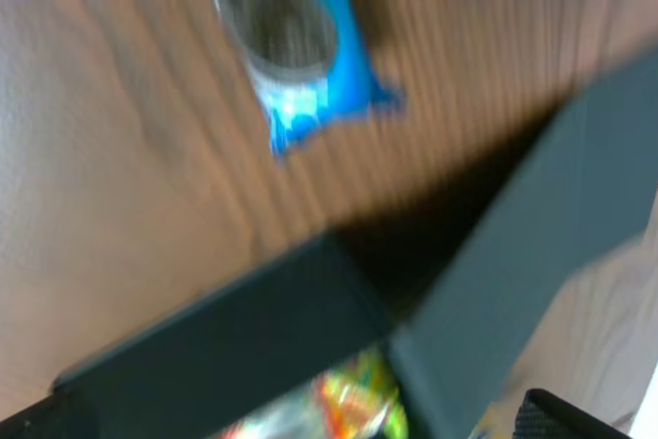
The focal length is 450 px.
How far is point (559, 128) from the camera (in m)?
0.250
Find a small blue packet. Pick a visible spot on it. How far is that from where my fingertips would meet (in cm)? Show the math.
Where the fingertips would meet: at (298, 411), depth: about 9.5 cm
Small blue packet: at (317, 84), depth: about 15.2 cm
Forward = object depth - fingertip depth = 15.2 - 9.5 = 5.7 cm
Right of the fingertips: about 0.6 cm
Down from the fingertips: about -9.0 cm
Total distance = sqrt(forward^2 + right^2 + down^2) = sqrt(5.7^2 + 0.6^2 + (-9.0)^2) = 10.7 cm
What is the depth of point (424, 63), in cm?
20.4
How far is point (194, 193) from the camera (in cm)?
20.9
